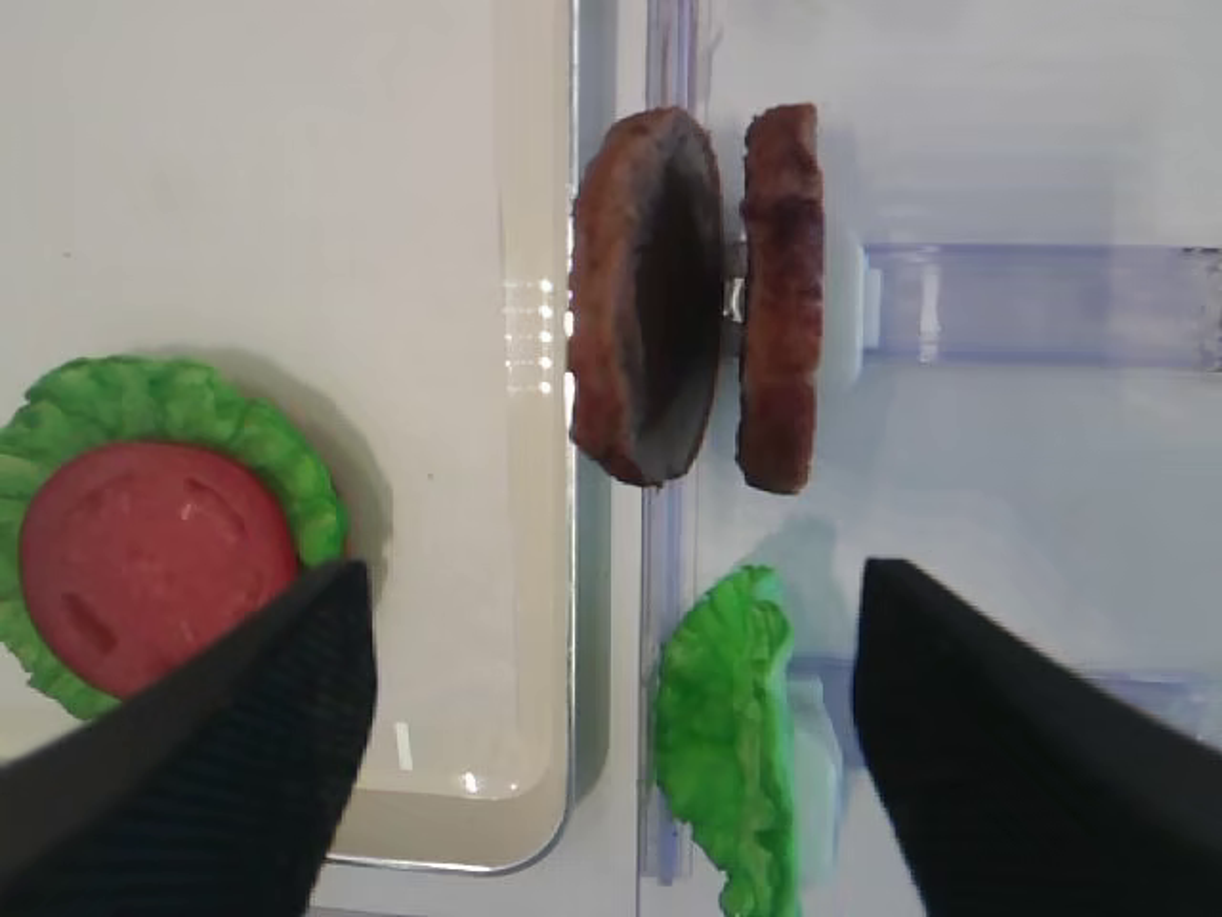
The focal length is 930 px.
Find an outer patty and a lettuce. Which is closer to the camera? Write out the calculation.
Outer patty: at (646, 277), depth ≈ 19.8 cm
Lettuce: at (722, 725), depth ≈ 28.3 cm
Comparison: 19.8 < 28.3
Answer: outer patty
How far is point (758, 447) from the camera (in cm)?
19.7
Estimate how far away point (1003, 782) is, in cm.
8.2
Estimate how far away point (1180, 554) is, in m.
0.272
